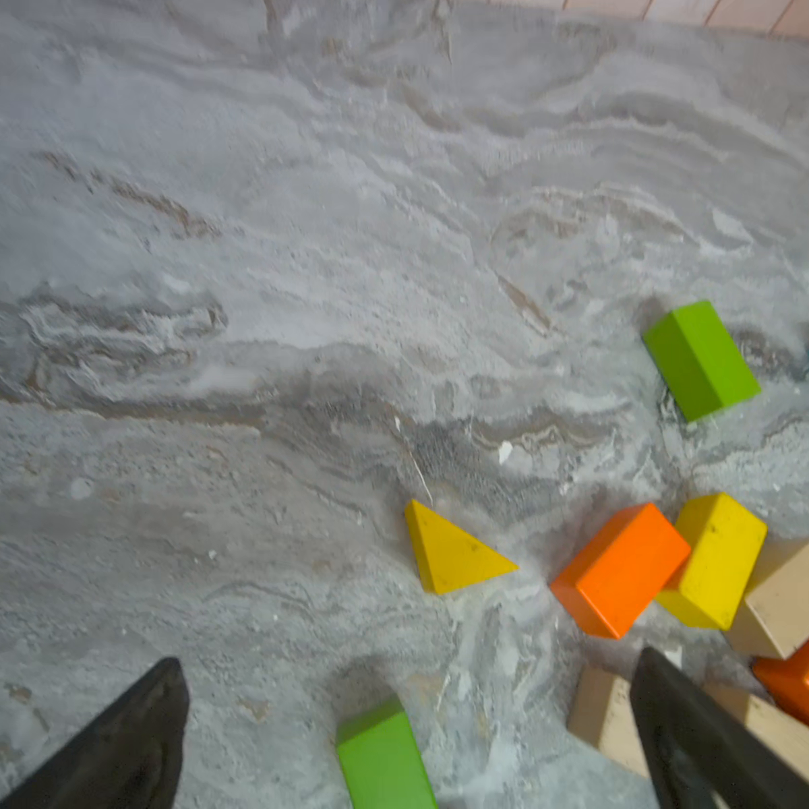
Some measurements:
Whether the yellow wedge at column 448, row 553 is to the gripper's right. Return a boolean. true
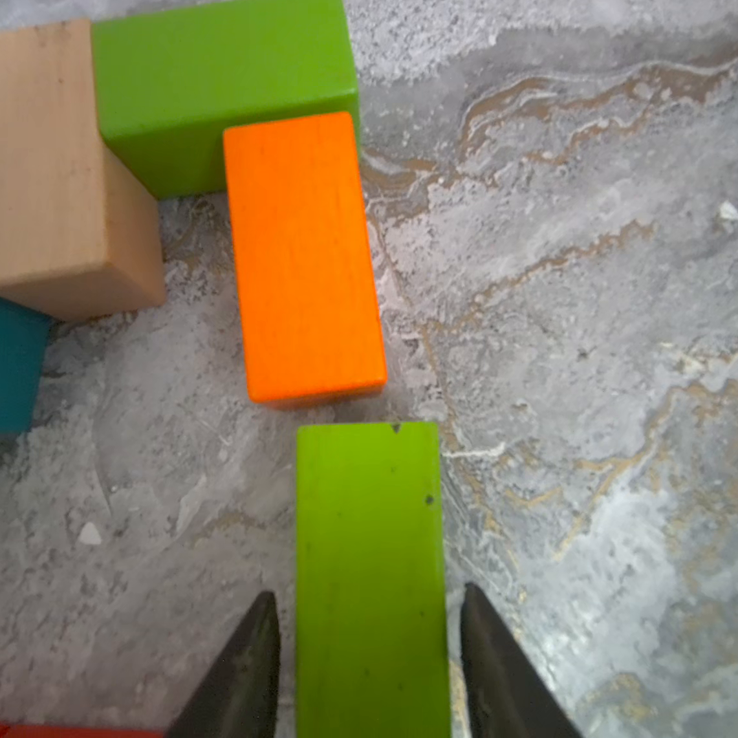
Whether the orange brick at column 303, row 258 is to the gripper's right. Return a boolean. false
